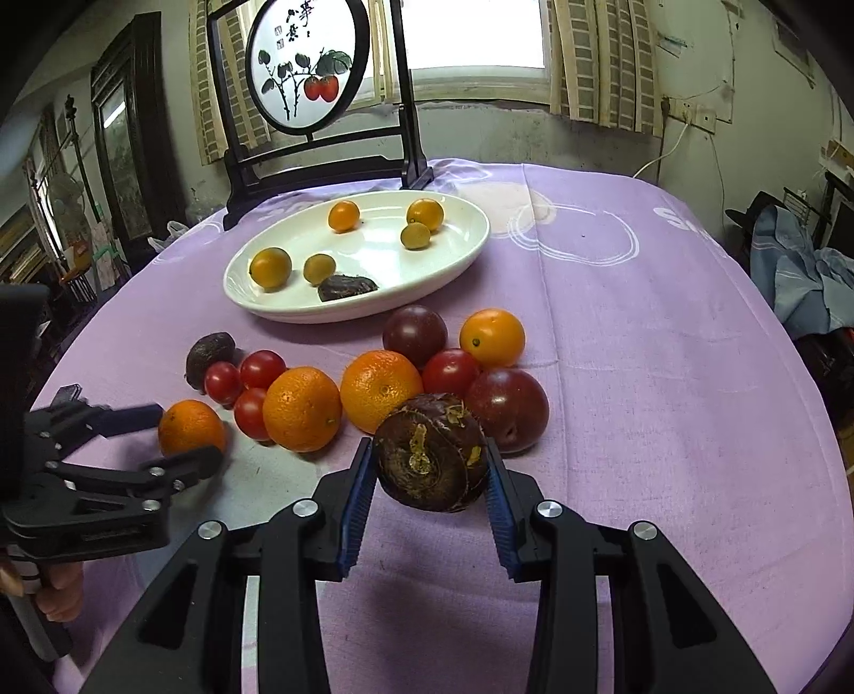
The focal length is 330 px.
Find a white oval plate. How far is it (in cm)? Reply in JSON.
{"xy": [372, 251], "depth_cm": 31.2}
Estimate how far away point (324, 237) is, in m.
0.353
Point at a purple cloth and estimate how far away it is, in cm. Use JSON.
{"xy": [689, 418], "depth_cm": 14.9}
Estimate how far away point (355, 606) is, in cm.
11.0
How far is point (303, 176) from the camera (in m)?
0.470
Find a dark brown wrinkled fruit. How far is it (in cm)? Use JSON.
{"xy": [431, 444], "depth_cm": 9.7}
